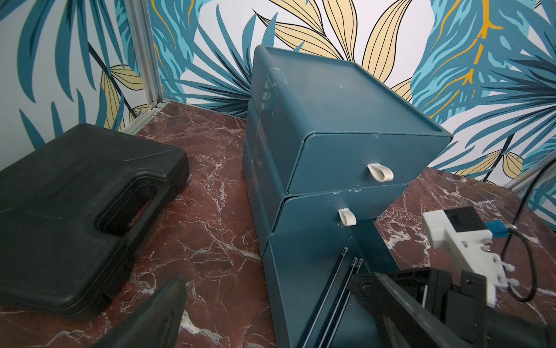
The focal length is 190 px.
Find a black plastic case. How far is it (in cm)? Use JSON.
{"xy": [76, 190], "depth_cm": 24.7}
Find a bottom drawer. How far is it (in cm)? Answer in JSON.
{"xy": [302, 254], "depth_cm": 32.1}
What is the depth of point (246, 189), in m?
0.394
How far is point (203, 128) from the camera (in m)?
0.496
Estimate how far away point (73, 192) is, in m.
0.244
